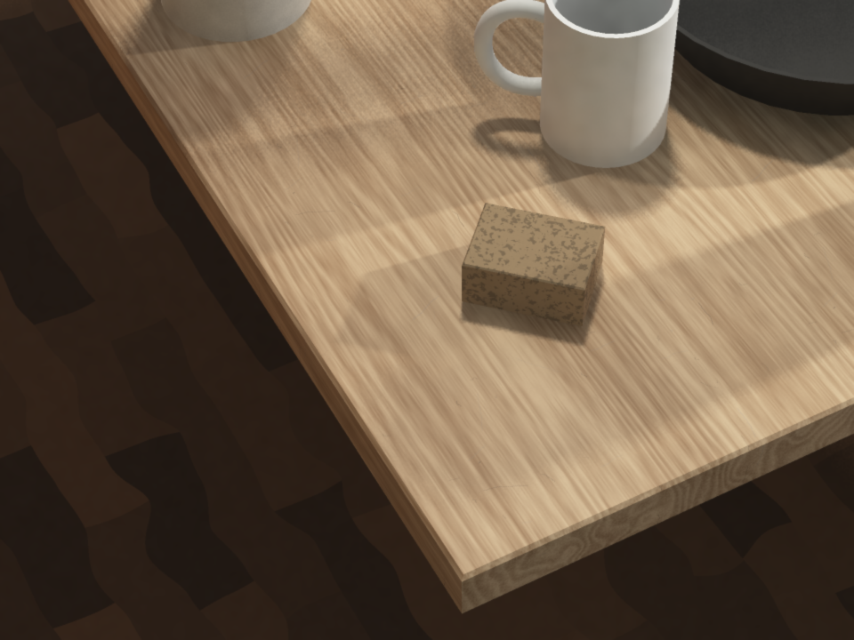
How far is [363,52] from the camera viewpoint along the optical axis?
3.760 feet

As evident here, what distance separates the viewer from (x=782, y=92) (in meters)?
1.089

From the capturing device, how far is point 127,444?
1911 mm

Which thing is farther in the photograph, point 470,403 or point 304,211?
point 304,211

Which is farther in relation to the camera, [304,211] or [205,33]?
[205,33]

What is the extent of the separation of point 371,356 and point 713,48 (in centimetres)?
25.1

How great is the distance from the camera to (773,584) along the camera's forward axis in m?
1.801

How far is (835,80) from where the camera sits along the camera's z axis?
41.75 inches

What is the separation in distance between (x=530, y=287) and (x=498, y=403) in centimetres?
6.1

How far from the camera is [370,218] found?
1.062 meters

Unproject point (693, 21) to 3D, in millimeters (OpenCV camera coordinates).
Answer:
(150, -168, 1154)

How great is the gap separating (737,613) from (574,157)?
79.9cm

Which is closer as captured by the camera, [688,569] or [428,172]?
[428,172]

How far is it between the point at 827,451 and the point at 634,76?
932 millimetres

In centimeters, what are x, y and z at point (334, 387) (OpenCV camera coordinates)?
(-4.5, 3.2, 99.2)

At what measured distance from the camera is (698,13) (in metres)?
1.158

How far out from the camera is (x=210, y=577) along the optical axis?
181.3 cm
